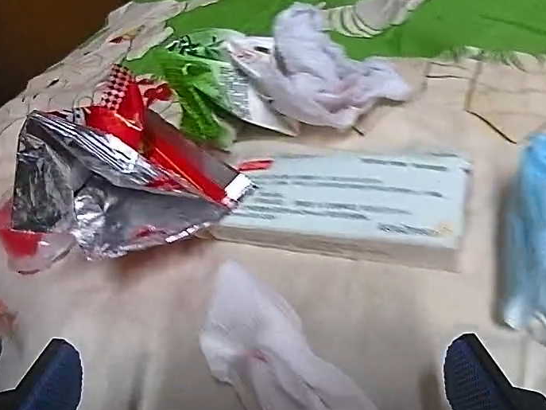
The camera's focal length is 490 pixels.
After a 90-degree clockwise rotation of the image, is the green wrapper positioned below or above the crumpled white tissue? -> above
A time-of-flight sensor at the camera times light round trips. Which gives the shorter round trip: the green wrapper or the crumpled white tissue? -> the crumpled white tissue
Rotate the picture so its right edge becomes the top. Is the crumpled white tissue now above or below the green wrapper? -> above
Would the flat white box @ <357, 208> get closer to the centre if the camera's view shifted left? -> no
